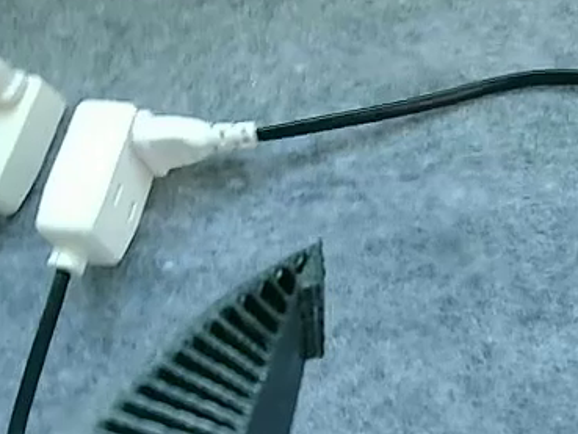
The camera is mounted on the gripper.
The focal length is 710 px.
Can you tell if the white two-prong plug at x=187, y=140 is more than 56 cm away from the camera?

No

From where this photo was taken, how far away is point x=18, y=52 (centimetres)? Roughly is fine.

Estimated at 29 cm.

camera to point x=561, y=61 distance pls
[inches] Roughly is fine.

It's about 9 in away.

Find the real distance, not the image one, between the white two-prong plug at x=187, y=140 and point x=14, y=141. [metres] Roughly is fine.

That's roughly 0.06 m.

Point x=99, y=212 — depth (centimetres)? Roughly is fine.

It's about 22 cm away.

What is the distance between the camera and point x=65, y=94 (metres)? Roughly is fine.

It's roughly 0.28 m from the lens.

